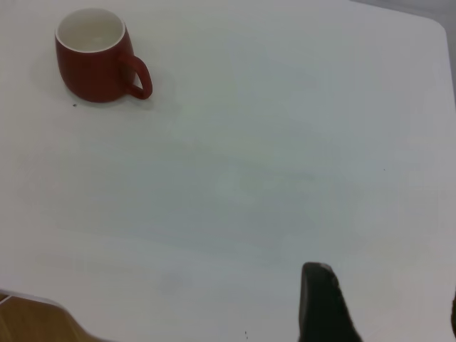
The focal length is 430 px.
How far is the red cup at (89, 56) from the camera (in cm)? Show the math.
Real size ≈ 9.2 cm
Edge pixels: (57, 61), (133, 51)
Apparent size = √((133 - 57)² + (61 - 51)²) = 77 px
Depth = focal length × real size / apparent size = 430 × 9.2 / 77 = 51.4 cm
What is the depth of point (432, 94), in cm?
64.4
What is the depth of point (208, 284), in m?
0.47
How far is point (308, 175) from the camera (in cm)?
55.4
